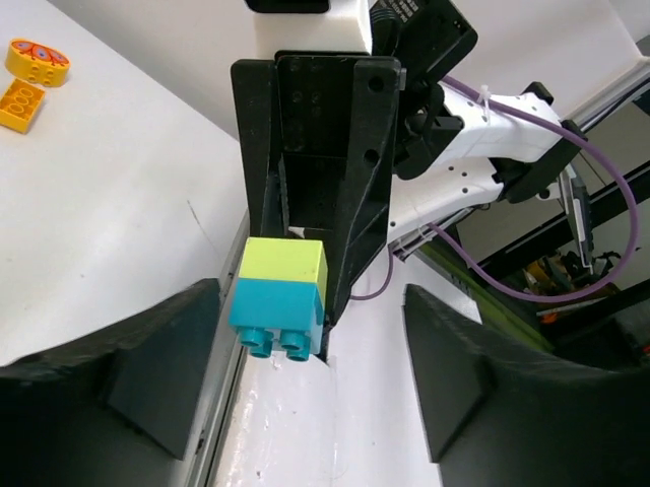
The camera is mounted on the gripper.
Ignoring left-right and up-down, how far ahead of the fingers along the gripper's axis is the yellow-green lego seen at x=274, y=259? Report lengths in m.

0.017

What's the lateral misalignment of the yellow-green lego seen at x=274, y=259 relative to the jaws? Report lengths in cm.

left 1.4

